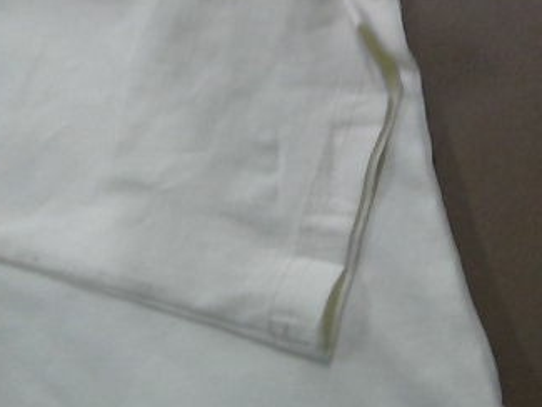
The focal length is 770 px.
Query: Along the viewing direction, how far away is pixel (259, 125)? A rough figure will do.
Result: 26 cm
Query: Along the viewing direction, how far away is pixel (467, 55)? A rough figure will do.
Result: 23 cm
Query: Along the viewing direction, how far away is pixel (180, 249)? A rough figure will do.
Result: 27 cm
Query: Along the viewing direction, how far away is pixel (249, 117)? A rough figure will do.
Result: 26 cm
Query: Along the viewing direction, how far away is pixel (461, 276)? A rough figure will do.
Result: 24 cm
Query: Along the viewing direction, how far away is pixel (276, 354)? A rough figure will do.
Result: 26 cm
